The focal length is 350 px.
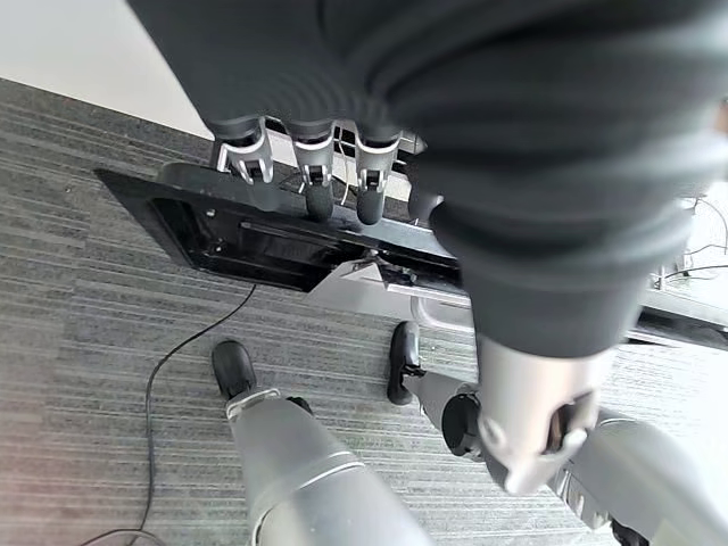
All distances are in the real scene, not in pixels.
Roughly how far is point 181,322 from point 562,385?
721 mm

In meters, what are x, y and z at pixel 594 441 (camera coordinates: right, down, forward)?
(0.235, 0.155, 0.364)

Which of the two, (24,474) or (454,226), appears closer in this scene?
(454,226)

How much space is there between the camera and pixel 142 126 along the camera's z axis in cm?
67.9

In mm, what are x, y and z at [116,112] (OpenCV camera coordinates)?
(-480, -346, 666)

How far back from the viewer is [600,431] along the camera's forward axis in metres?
0.365

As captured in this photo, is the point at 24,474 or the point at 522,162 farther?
the point at 24,474

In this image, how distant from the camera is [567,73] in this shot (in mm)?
41

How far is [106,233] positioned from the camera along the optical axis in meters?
0.644

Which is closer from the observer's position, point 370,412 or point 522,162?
point 522,162

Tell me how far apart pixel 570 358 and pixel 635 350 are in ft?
4.513

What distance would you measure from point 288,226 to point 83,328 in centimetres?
63.9

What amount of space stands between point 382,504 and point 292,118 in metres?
0.190

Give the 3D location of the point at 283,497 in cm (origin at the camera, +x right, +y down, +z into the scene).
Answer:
(-4.8, 11.4, 19.7)

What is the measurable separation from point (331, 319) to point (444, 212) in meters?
0.725

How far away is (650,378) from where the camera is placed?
116.7 cm

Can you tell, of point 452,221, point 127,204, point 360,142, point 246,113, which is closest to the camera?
point 452,221

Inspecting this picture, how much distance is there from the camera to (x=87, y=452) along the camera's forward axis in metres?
0.611

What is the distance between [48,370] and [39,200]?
29.7 cm

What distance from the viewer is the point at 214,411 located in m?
0.684

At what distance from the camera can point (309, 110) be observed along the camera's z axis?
0.259ft

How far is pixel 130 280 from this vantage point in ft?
2.139

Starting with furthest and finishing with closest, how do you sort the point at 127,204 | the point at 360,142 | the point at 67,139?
the point at 67,139 → the point at 127,204 → the point at 360,142
